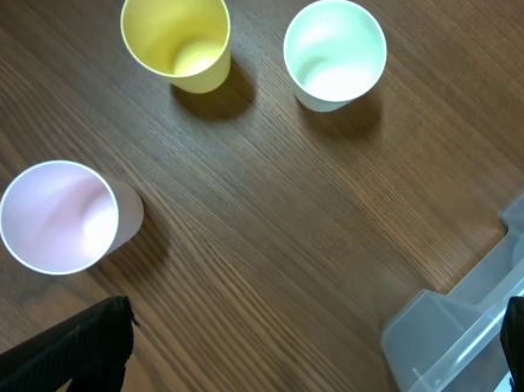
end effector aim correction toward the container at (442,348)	right by 7.9 cm and down by 13.4 cm
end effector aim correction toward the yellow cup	left by 12.1 cm and up by 5.3 cm
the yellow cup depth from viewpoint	32.0 cm
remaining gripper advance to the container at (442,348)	10.3 cm
